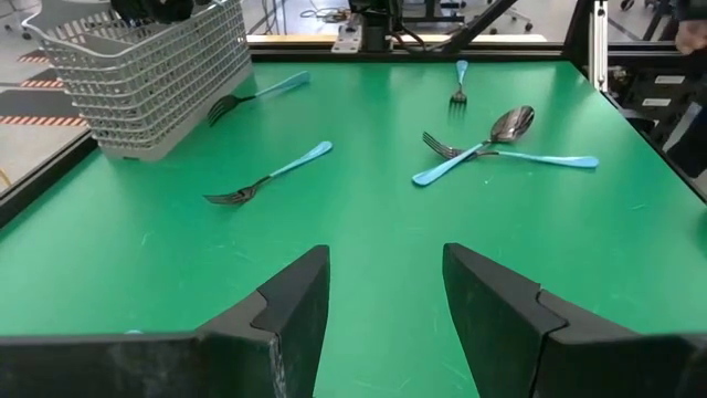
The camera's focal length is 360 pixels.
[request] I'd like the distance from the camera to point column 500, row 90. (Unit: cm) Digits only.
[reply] 57.0
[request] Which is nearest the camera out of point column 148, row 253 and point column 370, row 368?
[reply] point column 370, row 368
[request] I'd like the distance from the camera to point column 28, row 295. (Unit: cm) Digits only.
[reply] 30.8
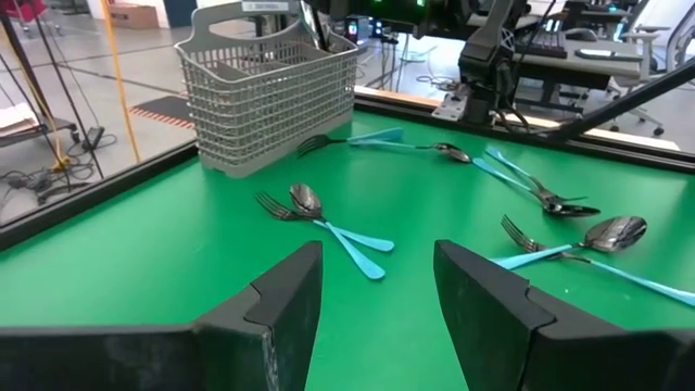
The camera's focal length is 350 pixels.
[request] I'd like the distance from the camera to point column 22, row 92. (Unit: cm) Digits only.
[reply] 254.9
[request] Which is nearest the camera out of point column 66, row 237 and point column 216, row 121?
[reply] point column 66, row 237
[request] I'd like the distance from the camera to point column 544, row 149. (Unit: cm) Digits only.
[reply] 60.4
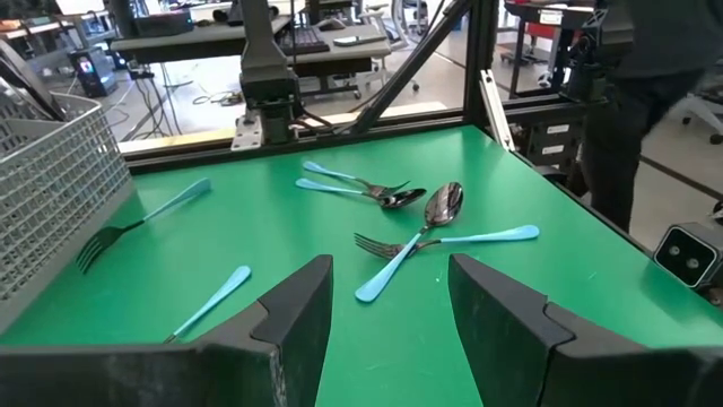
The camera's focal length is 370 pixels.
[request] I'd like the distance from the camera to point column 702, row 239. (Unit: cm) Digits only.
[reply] 31.0
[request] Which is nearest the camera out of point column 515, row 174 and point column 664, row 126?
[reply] point column 515, row 174
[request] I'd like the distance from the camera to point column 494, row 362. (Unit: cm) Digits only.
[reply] 7.9
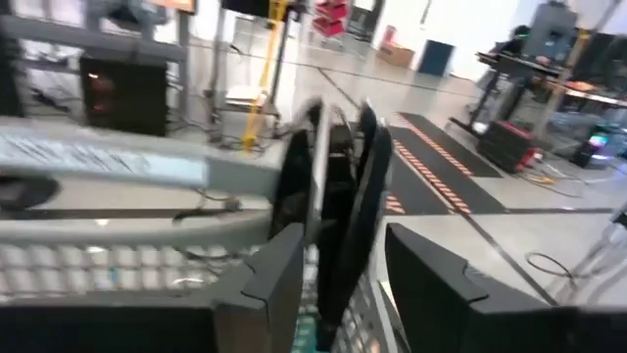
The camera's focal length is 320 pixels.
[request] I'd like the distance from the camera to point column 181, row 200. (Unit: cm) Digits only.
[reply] 165.2
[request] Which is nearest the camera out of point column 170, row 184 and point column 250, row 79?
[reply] point column 170, row 184
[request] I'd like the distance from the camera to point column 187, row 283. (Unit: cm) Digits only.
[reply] 18.3
